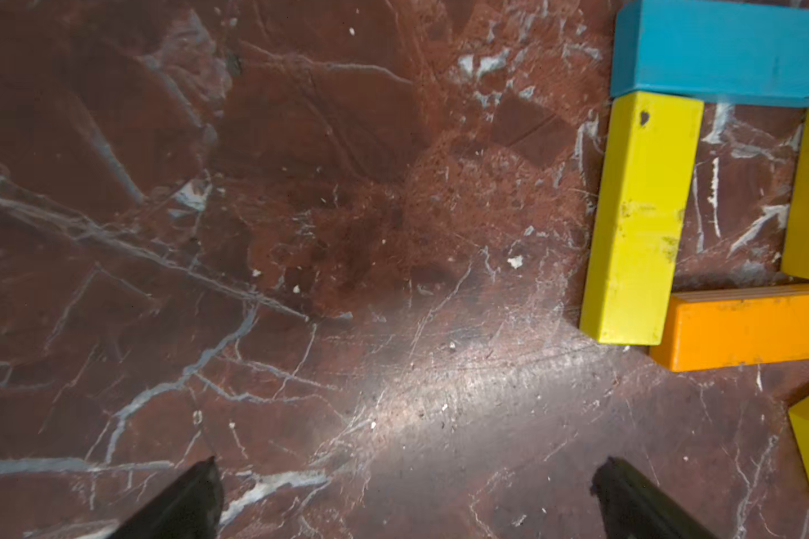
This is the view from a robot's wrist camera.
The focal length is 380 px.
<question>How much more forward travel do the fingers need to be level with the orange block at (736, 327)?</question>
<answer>It's 6.8 centimeters.</answer>
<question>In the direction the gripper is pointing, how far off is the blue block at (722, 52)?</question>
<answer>Around 9.3 centimeters to go.</answer>
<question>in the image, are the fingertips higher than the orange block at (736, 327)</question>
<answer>No.</answer>
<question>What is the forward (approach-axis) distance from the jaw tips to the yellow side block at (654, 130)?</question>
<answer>About 8.2 centimeters.</answer>
